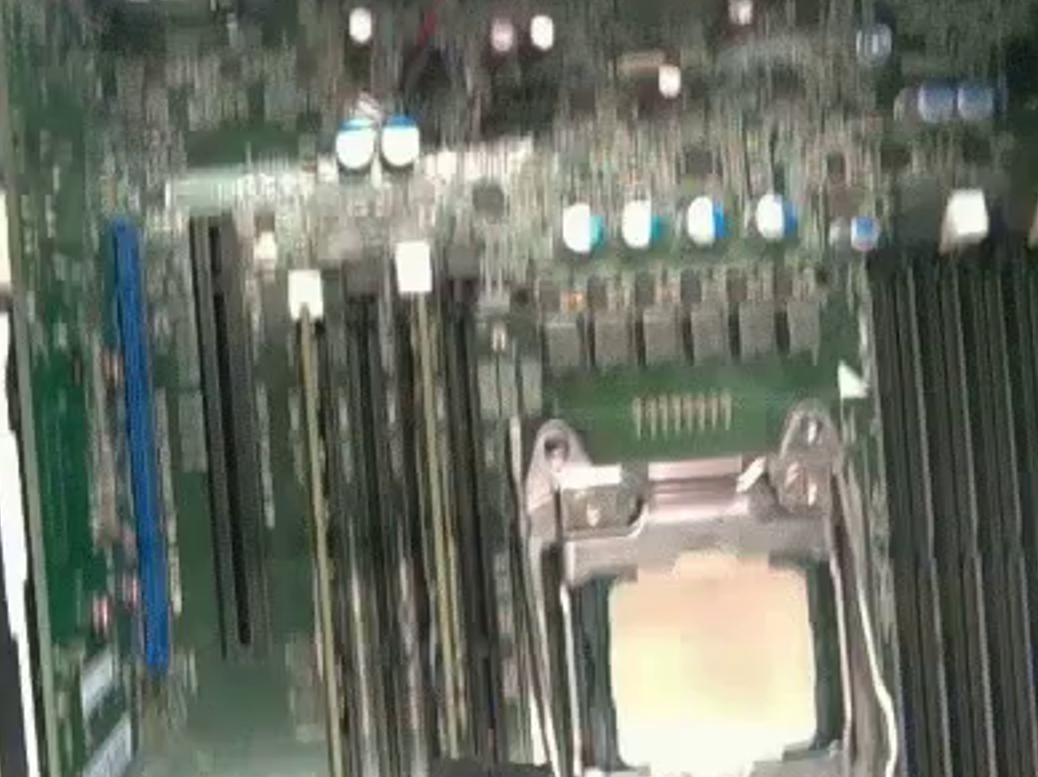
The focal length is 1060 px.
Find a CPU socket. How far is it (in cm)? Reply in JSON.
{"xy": [700, 660], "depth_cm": 21.9}
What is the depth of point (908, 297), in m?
0.228
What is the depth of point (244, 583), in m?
0.219
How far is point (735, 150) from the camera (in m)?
0.228
